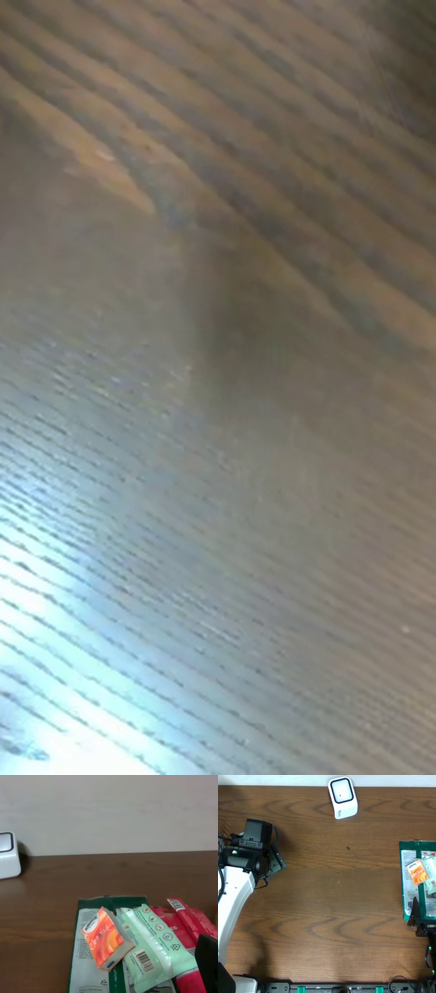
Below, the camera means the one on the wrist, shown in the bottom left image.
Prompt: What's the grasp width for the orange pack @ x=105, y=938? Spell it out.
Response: Five centimetres

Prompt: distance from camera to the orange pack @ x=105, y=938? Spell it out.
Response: Twenty-five centimetres

